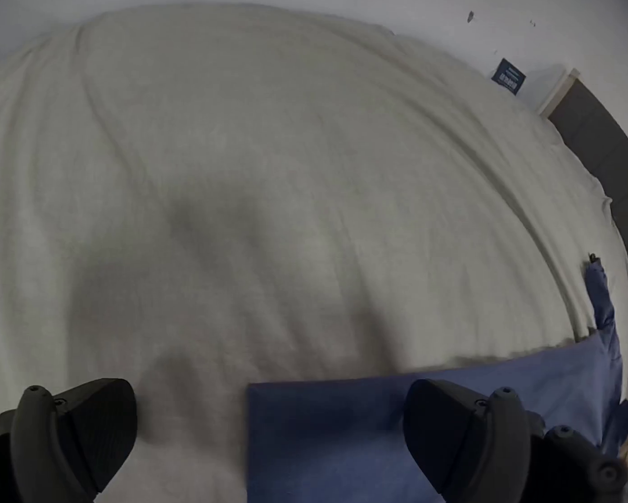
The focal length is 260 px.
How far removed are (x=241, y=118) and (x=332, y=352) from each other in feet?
0.52

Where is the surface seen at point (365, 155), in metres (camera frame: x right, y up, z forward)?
(0.038, 0.067, 0.172)

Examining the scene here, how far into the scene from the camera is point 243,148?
0.14 meters

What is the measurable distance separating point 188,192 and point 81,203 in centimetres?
6.6

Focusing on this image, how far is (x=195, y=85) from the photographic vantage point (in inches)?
6.59

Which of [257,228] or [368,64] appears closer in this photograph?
[257,228]

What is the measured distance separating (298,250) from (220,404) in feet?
0.26

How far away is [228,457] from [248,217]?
11.1cm

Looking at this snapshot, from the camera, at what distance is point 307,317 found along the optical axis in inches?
4.39

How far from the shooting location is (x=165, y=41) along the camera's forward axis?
0.21m

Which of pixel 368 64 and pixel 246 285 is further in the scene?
pixel 368 64

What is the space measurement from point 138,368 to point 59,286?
0.06 m

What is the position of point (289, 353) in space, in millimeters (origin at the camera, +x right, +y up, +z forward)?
(-9, -43, 102)

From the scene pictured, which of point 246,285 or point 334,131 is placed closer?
point 246,285

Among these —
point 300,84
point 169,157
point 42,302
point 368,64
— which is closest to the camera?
point 42,302

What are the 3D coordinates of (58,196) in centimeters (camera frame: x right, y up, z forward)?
(-14.7, 3.4, 9.6)

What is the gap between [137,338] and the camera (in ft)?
0.28

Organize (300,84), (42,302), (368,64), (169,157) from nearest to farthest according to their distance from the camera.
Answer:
(42,302) → (169,157) → (300,84) → (368,64)

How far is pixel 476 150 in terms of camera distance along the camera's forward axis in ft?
0.78

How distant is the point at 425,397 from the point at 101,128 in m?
0.24

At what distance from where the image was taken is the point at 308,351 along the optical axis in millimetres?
105

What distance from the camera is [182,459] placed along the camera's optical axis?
0.07 meters

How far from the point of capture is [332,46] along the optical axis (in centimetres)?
28.3
